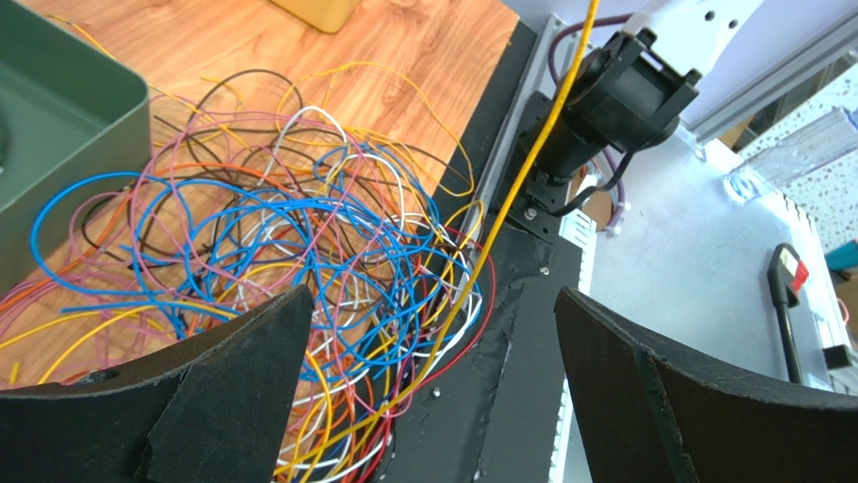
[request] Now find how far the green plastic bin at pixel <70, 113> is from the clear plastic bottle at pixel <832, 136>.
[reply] 77.6 centimeters.
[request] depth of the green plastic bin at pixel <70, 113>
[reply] 25.4 centimeters.
